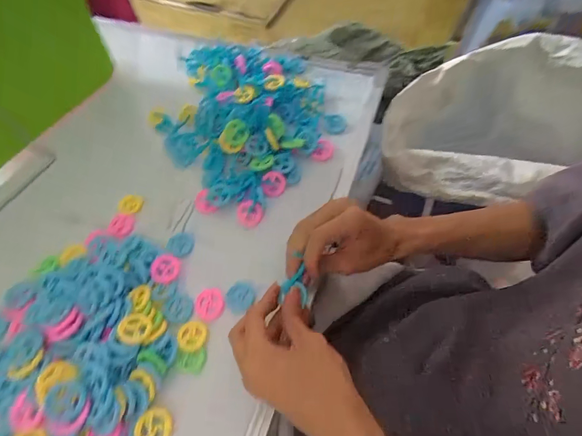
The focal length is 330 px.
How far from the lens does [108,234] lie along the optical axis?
0.37m

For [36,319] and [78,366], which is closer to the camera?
[78,366]

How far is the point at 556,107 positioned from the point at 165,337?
73.7 cm

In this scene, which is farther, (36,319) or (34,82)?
(34,82)

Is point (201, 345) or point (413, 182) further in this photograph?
point (413, 182)

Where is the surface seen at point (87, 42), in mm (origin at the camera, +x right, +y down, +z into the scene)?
(-324, -279, 496)

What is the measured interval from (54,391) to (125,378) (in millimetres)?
54

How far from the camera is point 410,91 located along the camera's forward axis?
0.52 meters

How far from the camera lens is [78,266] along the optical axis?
0.34 m

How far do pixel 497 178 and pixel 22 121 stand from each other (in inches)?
31.90

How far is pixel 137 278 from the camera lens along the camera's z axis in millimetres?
337

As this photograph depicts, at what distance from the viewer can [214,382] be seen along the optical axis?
0.30 meters

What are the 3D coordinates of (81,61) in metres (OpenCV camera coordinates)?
(-0.353, -0.264, 0.525)

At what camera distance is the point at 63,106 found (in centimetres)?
58.8

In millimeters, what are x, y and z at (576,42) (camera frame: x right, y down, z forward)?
(373, -232, 456)

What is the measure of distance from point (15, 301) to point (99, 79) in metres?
0.41

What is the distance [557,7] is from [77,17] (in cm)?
142.7

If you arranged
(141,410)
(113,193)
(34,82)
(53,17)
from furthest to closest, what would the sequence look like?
(113,193)
(34,82)
(53,17)
(141,410)

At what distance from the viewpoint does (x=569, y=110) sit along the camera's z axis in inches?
24.51

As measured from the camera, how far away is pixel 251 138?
40.6 cm

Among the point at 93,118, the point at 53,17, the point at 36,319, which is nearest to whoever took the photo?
the point at 36,319

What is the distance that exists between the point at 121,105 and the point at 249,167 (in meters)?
0.37

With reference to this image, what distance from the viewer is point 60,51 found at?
510mm
